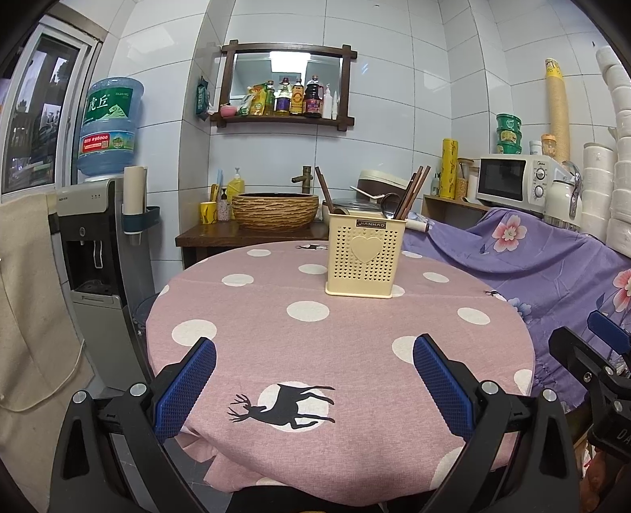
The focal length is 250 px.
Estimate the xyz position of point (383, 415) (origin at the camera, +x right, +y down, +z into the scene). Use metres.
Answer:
(0.069, 0.159, 0.203)

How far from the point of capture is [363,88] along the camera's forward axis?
118.1cm

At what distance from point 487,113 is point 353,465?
1572 millimetres

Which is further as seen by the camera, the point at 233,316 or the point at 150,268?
the point at 150,268

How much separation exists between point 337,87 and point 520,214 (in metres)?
1.146

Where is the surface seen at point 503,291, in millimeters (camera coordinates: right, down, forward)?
(625, 110, 637)

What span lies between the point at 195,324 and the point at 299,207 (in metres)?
0.692

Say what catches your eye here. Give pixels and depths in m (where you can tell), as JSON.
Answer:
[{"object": "water dispenser", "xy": [95, 246]}, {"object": "cream perforated utensil holder", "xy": [365, 258], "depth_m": 0.442}, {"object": "basin counter", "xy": [275, 209], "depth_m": 0.911}, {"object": "round table", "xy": [339, 358], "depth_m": 0.293}]

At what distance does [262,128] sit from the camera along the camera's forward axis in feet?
3.916

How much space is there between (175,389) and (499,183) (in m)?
1.285

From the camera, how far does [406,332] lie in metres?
0.350

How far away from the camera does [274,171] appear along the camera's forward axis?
1274 mm

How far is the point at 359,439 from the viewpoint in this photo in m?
0.176

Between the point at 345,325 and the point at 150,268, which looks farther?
the point at 150,268

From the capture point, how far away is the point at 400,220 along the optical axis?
449 millimetres

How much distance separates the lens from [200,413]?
0.613 ft

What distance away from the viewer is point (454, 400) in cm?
6.4

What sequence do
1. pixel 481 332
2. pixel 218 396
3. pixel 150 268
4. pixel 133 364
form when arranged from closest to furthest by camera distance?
pixel 218 396
pixel 481 332
pixel 133 364
pixel 150 268
